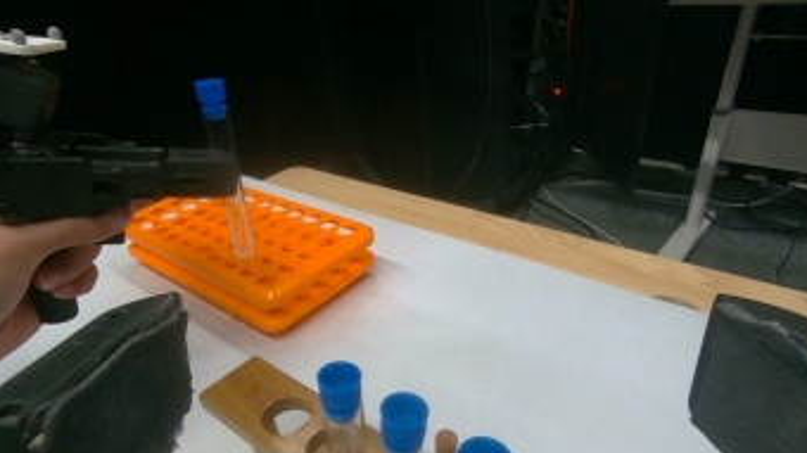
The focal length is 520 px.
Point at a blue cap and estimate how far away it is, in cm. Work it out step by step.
Location: (402, 409)
Endpoints: (383, 425), (426, 425)
Size in the image = 426 - 383 = 43 px
True size ~ 1.4 cm
Depth = focal length * true size / size in the image = 520 * 1.4 / 43 = 16.9 cm
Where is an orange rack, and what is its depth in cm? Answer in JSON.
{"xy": [269, 288], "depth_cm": 38.3}
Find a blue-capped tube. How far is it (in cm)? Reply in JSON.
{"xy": [210, 88], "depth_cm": 28.9}
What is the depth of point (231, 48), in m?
1.325
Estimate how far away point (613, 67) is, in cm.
166.5
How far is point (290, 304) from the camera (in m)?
0.404
